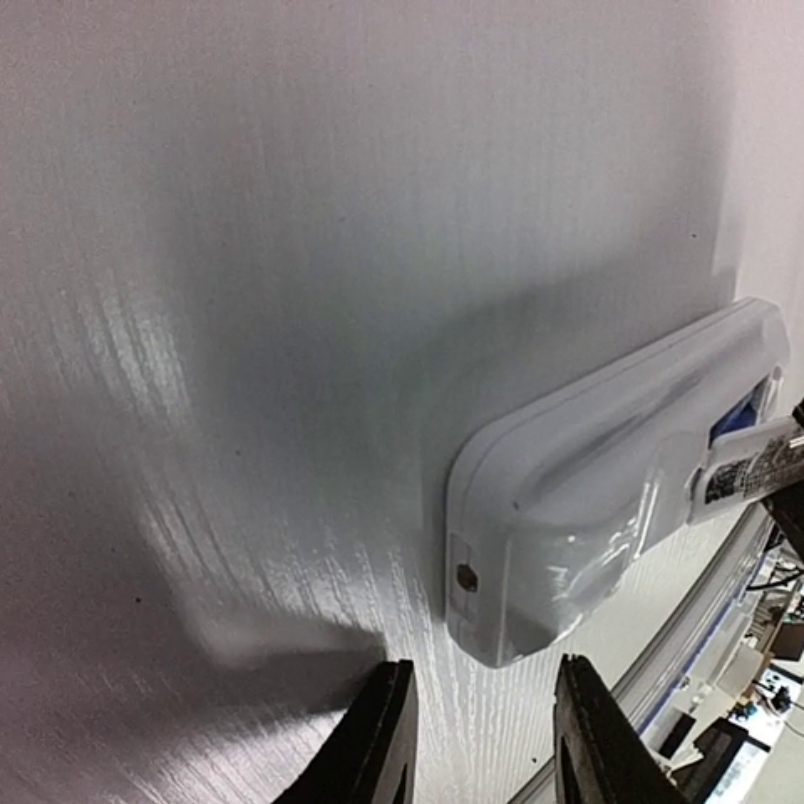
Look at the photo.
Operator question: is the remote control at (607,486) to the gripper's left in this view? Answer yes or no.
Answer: No
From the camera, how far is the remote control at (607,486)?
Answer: 8.8 centimetres
